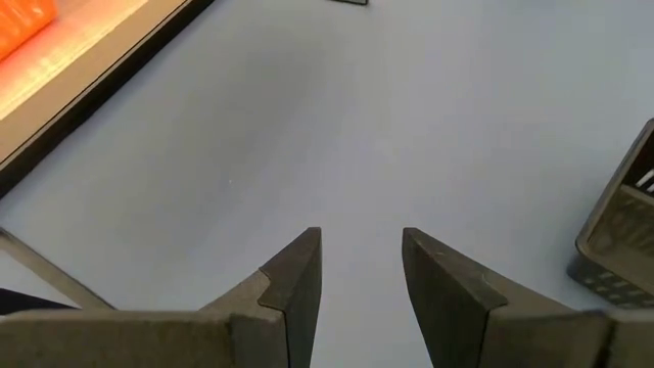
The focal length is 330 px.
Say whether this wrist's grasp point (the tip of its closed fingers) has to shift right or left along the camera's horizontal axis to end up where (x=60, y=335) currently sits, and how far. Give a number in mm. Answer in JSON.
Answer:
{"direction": "left", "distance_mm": 39}

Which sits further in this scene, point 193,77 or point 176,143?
point 193,77

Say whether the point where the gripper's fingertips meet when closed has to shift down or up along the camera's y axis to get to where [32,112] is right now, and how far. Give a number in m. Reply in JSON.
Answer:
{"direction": "up", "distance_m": 0.050}

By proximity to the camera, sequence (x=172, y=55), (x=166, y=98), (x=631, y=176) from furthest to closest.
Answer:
1. (x=172, y=55)
2. (x=166, y=98)
3. (x=631, y=176)

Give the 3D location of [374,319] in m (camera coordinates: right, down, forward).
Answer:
(0.029, 0.085, 0.211)

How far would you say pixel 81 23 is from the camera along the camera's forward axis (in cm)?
15.7

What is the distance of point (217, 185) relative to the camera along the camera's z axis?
0.926 feet

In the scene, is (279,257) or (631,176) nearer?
(279,257)

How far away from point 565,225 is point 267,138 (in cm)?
24.4

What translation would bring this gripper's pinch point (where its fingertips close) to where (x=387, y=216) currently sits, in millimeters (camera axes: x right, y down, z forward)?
(33, 3, 138)

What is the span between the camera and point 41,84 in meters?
0.14

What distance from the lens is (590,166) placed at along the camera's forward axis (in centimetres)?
24.9

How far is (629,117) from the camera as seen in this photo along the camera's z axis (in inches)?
10.50

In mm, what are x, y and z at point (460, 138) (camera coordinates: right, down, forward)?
(109, -41, 276)

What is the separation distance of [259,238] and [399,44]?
248 millimetres

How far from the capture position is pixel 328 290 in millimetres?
224

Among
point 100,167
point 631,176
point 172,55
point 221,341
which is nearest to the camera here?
point 221,341

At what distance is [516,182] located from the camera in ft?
0.82

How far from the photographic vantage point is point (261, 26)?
39.8cm

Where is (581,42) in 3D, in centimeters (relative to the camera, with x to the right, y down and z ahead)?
(24.4, -14.0, 31.7)

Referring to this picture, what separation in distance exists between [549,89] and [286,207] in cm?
25.4

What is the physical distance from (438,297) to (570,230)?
20.5 cm

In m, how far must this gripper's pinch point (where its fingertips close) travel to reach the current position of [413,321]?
0.12

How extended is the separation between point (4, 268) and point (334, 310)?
0.27 meters

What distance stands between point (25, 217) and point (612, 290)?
448mm

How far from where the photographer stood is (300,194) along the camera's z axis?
0.27m

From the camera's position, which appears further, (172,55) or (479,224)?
(172,55)
